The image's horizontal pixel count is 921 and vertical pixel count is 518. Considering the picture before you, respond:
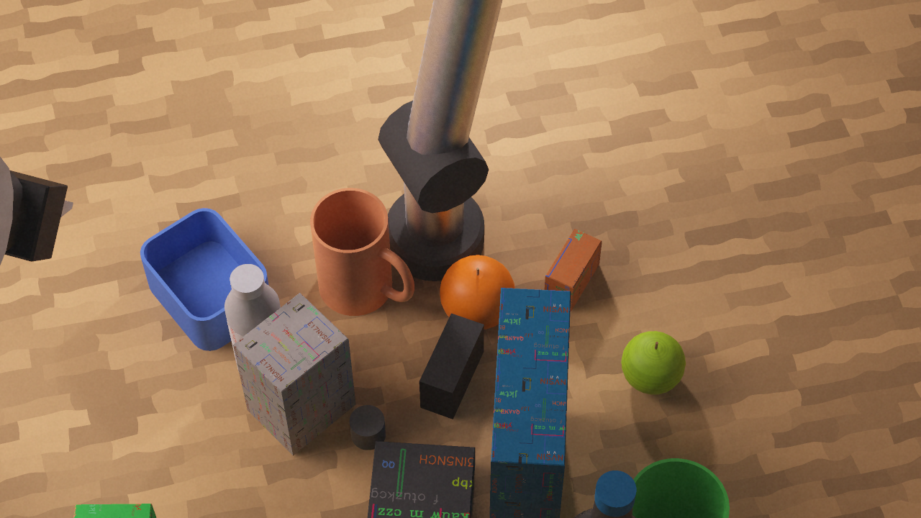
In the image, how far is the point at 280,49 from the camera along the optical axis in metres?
1.965

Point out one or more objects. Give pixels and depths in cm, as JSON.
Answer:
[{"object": "block", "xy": [452, 366], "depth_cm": 169.9}, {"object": "box", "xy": [574, 265], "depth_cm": 176.6}]

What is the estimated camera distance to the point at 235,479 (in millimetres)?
1697

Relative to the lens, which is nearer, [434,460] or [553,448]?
[553,448]

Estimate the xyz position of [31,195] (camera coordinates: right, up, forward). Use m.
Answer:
(-0.315, 0.047, 1.350)

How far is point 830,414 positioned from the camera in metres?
1.730

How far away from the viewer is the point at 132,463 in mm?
1706

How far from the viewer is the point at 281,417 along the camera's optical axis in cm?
165.4

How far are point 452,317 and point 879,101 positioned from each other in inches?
21.06

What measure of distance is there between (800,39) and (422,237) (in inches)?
19.37

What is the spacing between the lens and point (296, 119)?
1.915m

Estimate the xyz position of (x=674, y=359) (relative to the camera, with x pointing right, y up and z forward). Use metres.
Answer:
(0.198, -0.093, 1.705)

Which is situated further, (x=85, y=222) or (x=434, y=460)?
(x=85, y=222)

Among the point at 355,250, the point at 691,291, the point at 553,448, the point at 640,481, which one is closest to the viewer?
the point at 553,448

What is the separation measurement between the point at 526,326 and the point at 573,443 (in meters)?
0.225

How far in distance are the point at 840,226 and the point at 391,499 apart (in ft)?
1.786

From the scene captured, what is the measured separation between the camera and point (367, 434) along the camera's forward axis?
168.9 centimetres

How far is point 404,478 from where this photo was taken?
1656mm
